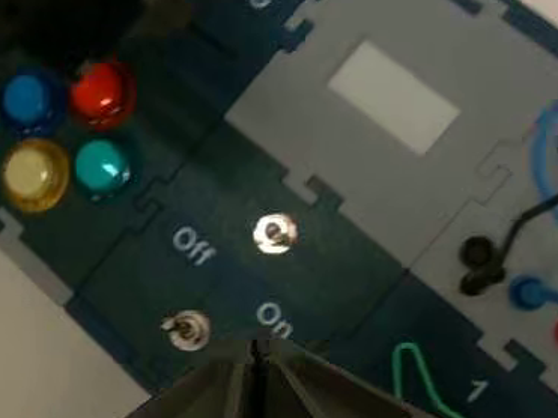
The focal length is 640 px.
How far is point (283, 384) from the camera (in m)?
0.11
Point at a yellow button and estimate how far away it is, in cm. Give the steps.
Location: (32, 175)
Edges: (35, 139), (35, 211)
Apparent span = 211 - 139 = 72 px
Physical span: about 3.2 cm
Distance from the camera = focal length * physical span / apparent span = 640 * 3.2 / 72 = 28.4 cm
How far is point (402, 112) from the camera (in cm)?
25.7
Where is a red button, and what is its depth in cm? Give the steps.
Location: (103, 92)
Edges: (84, 116), (129, 71)
Apparent span = sqrt((129 - 84)^2 + (116 - 71)^2) = 64 px
Physical span: about 2.8 cm
Distance from the camera = focal length * physical span / apparent span = 640 * 2.8 / 64 = 28.0 cm
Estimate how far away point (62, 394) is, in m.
0.37
